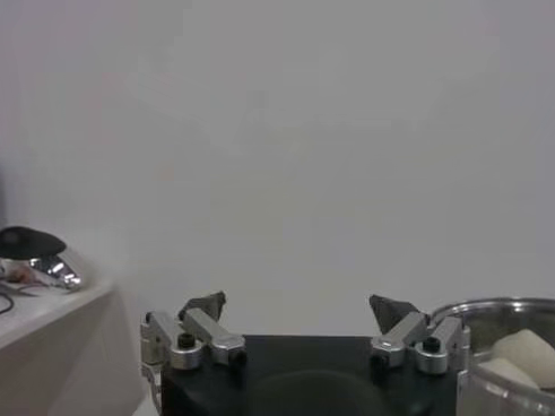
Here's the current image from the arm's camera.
3D dist the spot at x=427, y=263 to the spot at x=45, y=110: 76 cm
closer: the spot at x=42, y=373 or the spot at x=344, y=120: The spot at x=344, y=120
real distance the spot at x=344, y=120 to the spot at x=201, y=208: 30 cm
